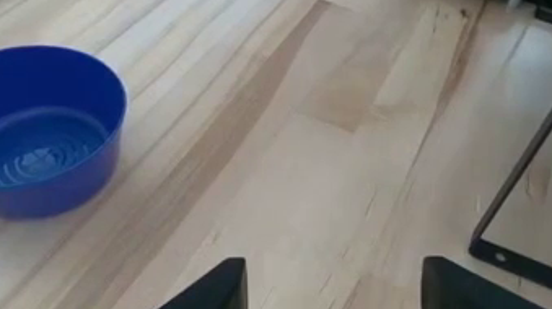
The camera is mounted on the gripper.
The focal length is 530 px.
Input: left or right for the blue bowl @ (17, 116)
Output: left
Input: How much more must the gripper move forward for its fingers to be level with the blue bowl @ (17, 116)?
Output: 25.4 cm
